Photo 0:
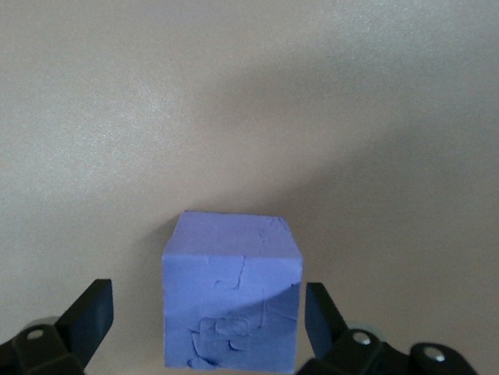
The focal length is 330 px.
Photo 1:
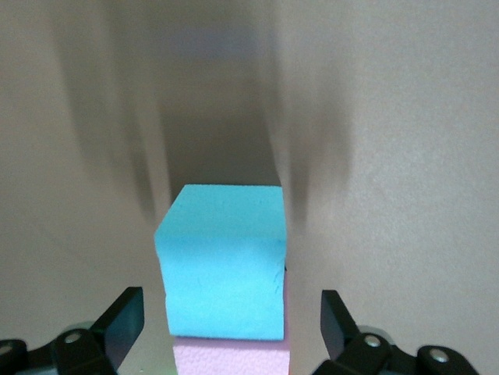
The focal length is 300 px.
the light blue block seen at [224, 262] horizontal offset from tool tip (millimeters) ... 2 left
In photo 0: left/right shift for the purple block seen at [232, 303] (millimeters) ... 11 right
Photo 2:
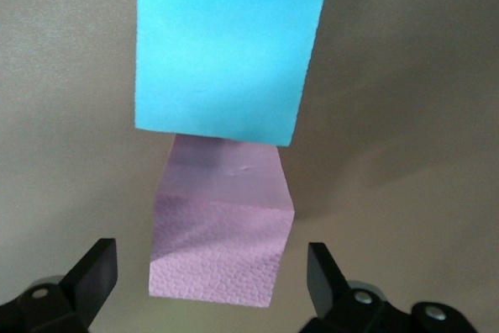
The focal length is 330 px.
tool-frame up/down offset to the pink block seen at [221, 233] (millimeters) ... 23 up
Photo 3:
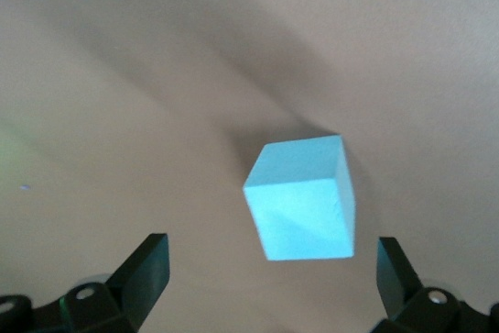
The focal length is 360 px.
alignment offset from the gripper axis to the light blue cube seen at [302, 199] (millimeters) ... 14 right, 10 up
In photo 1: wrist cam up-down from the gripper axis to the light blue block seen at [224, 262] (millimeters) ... 33 up
